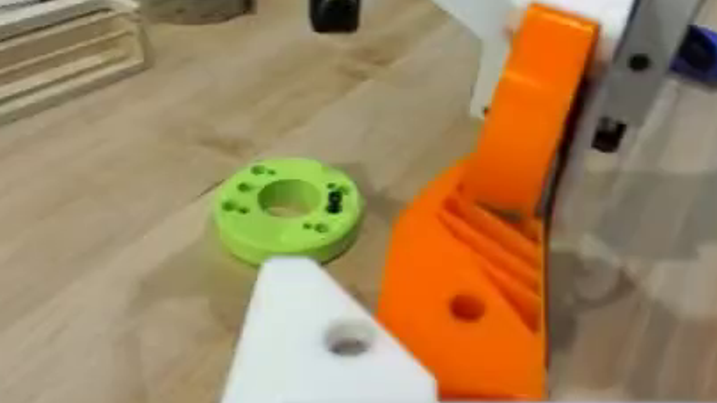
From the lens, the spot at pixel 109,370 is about 33.2 cm away.
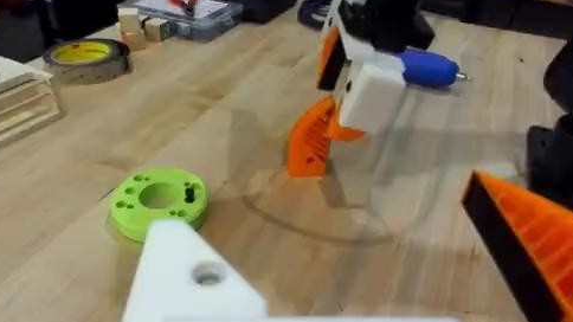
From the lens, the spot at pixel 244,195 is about 42.8 cm away.
